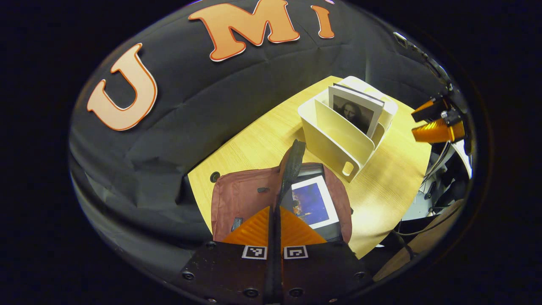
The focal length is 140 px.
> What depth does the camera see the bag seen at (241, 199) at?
0.345 meters
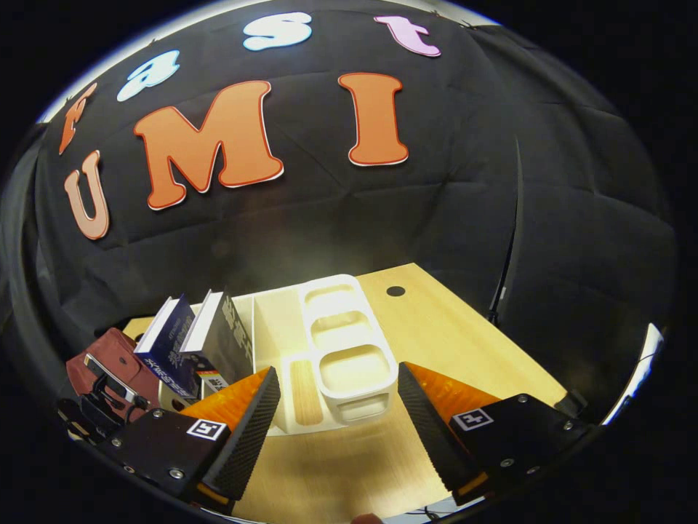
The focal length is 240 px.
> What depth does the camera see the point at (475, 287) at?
0.864 meters
